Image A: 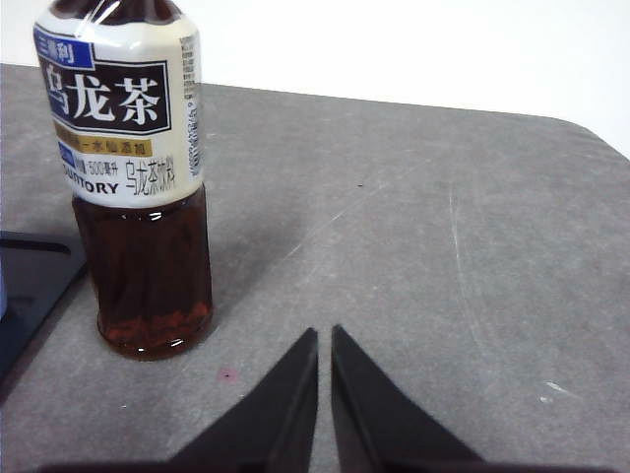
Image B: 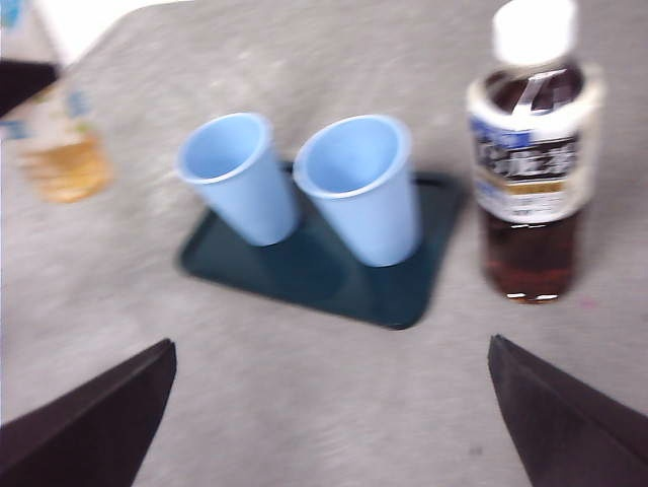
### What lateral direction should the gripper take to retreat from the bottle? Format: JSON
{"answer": "left"}

